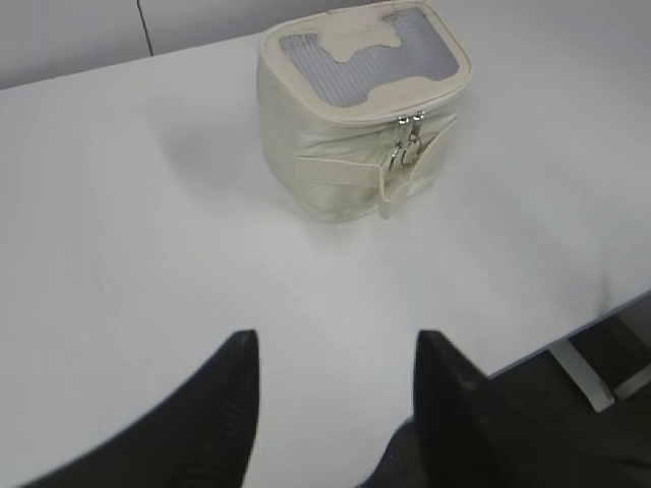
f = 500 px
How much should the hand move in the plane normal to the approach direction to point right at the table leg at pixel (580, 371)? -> 0.204m to the right, 0.183m down
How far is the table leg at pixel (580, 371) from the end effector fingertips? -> 0.368m
